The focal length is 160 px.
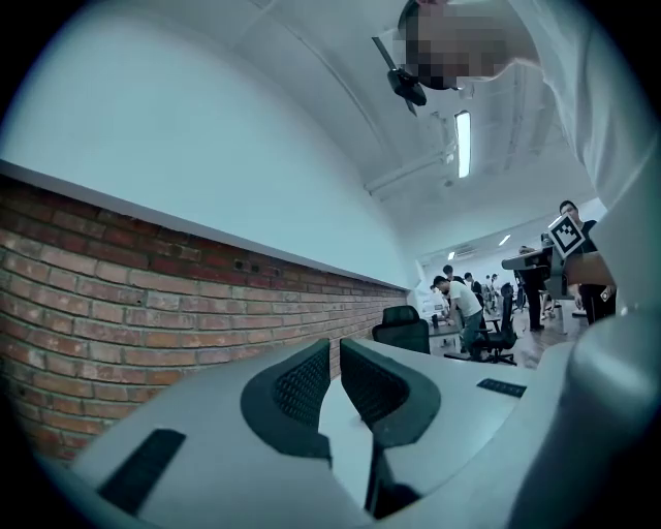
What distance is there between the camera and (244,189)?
54.5 cm

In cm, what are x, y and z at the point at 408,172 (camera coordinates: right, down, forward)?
(101.7, -120.3, 176.5)

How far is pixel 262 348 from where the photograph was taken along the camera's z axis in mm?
573

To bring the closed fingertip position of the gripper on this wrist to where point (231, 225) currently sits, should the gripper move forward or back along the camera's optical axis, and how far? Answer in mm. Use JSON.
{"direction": "forward", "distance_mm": 366}

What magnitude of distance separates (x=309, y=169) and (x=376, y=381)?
3.822 ft

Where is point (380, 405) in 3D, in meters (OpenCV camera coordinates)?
(0.027, 0.077, 0.065)

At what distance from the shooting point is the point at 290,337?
2.291 ft

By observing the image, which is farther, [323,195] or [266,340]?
[323,195]

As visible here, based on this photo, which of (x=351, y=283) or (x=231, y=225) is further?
(x=351, y=283)

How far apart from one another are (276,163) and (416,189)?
2.806 metres

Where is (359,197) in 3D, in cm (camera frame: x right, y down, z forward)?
(33.1, -75.5, 170.7)

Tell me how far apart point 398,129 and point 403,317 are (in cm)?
230.8

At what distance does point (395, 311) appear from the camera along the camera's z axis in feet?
4.348

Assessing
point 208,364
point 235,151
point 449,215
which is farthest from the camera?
point 449,215

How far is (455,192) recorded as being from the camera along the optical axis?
2.673 metres

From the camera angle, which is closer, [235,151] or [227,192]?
[227,192]

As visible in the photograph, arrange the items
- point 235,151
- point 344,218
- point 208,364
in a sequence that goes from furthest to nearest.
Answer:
1. point 344,218
2. point 235,151
3. point 208,364

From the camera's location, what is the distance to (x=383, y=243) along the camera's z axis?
1980 mm

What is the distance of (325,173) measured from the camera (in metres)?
1.176

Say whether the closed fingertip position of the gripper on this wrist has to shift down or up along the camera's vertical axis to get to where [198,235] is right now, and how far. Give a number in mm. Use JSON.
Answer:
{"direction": "up", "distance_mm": 151}

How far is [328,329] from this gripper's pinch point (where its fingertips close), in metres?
0.893

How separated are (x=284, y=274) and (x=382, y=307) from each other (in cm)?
137.1

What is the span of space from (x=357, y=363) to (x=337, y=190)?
4.435 ft

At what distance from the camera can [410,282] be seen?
2.975m

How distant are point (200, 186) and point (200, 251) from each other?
0.758ft

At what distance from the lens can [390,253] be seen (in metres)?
2.158

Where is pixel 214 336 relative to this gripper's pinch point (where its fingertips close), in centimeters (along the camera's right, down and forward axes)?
(-41.7, 20.3, 33.3)
